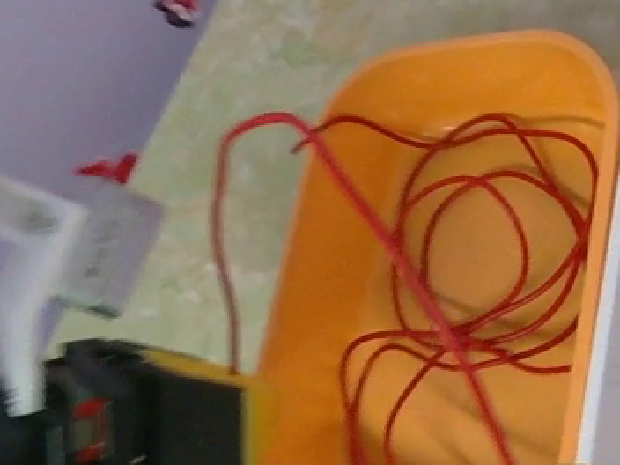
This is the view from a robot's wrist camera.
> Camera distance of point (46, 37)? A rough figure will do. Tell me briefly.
From the lens, point (46, 37) is about 0.59 m away.
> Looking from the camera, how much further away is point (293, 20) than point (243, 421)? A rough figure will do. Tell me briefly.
The range offset of point (293, 20) beyond point (243, 421) is 0.25 m.
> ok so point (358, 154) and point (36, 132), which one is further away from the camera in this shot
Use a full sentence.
Of point (358, 154) and point (36, 132), the one farther from the camera is point (36, 132).
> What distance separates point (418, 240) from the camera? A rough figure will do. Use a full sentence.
As far as I can tell, point (418, 240) is 0.38 m from the camera.
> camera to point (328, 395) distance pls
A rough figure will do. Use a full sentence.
The distance from the camera to point (328, 395) comes out to 0.37 m.
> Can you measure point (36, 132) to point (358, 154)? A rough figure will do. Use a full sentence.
Point (358, 154) lies at a distance from point (36, 132) of about 0.35 m.
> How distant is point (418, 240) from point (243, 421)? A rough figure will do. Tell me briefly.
From point (243, 421) to point (418, 240) it is 0.15 m.
